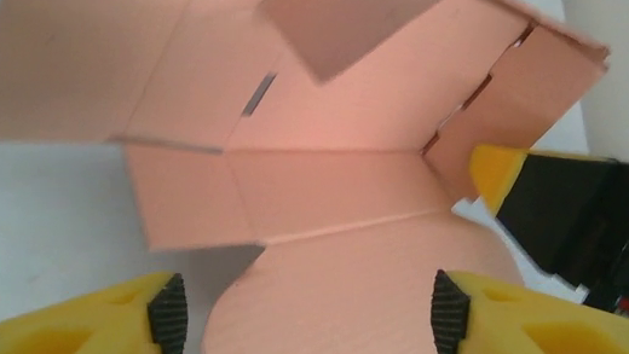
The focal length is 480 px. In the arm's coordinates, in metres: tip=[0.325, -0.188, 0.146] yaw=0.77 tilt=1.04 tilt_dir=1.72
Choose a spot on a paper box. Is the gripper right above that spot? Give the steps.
Paper box: pixel (313, 71)
Where the gripper would land: (72, 289)
Offset right in the image ≈ 0.013 m
Offset up in the image ≈ 0.055 m
Image right, in the arm's axes = (cos(yaw), sin(yaw)) = (cos(0.77), sin(0.77)) = (0.718, 0.696)
Image up, in the arm's axes = (-sin(yaw), cos(yaw)) = (-0.696, 0.718)
Move = offset right · image right + offset up · image up = 0.013 · (0.718, 0.696) + 0.055 · (-0.696, 0.718) = (-0.029, 0.049) m
Target = tip + move = (0.325, -0.188) + (-0.029, 0.049) = (0.296, -0.139) m
Length of the move = √((-0.029)² + 0.049²) = 0.057 m
Lined up (within 0.02 m)? 0.057 ≥ 0.02, so no
